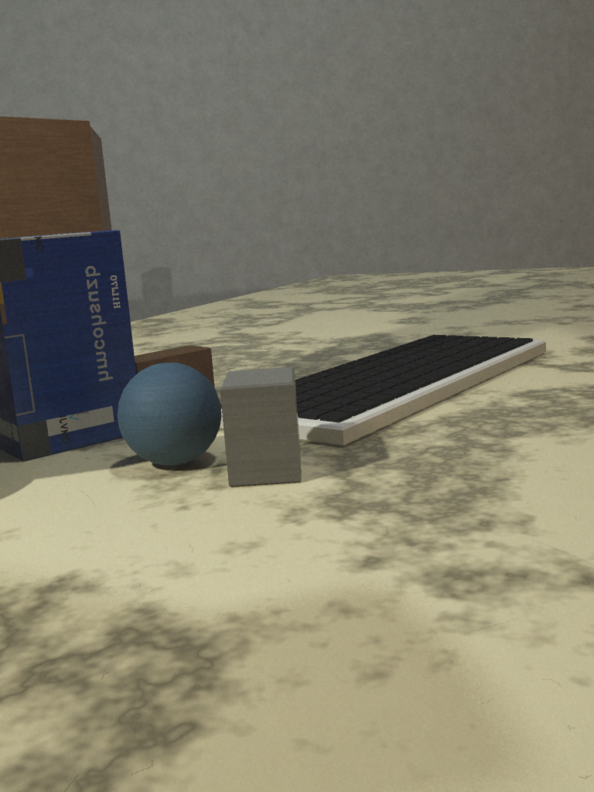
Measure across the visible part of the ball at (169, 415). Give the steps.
Physical size ≈ 6.4 cm
Opposite edges: (169, 363), (169, 465)
Apparent size = 465 - 363 = 102 px
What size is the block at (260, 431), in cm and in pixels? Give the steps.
Physical size ≈ 7.1 cm
Opposite edges: (256, 370), (264, 484)
Apparent size = √((264 - 256)² + (484 - 370)²) = 114 px
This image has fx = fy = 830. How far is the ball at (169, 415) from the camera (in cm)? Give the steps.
Distance = focal length × physical size / apparent size = 830 × 6.4 / 102 = 52.1 cm
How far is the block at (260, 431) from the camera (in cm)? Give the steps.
Distance = focal length × physical size / apparent size = 830 × 7.1 / 114 = 51.7 cm
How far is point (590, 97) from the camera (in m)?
4.127
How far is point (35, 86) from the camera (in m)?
3.743
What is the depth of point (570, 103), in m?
4.119
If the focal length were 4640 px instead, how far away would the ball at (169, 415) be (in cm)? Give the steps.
Distance = focal length × physical size / apparent size = 4640 × 6.4 / 102 = 291.1 cm
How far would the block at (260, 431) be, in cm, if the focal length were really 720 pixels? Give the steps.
Distance = focal length × physical size / apparent size = 720 × 7.1 / 114 = 44.8 cm
